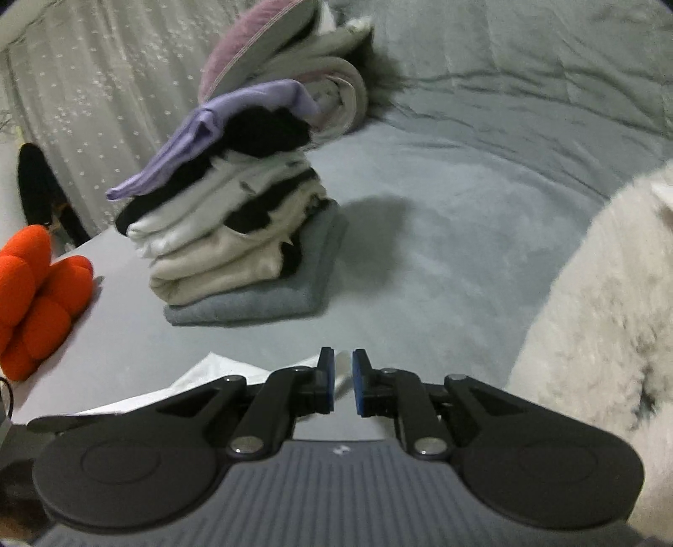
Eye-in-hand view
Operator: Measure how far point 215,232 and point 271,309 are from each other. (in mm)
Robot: About 88 millimeters
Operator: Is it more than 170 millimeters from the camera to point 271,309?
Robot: Yep
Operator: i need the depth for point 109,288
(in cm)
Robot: About 54.2 centimeters
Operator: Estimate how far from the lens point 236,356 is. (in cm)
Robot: About 26.5 centimeters
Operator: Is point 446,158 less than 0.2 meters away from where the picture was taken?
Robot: Nope
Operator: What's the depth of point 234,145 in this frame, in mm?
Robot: About 229 millimeters
